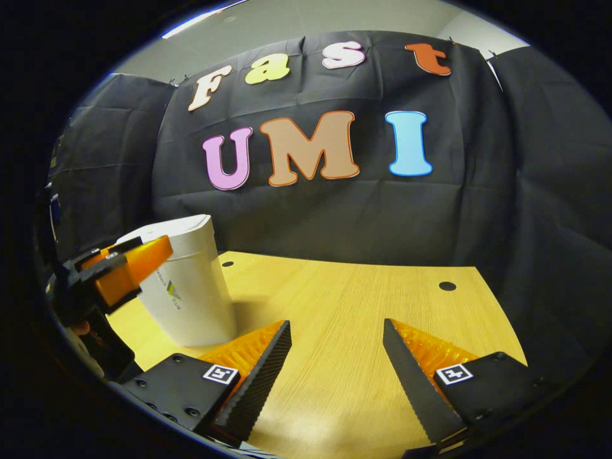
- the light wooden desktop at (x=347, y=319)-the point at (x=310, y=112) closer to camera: The light wooden desktop at (x=347, y=319)
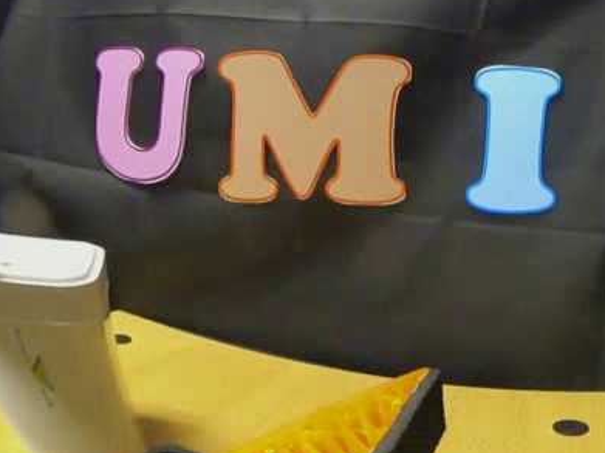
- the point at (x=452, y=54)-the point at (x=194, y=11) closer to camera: The point at (x=452, y=54)
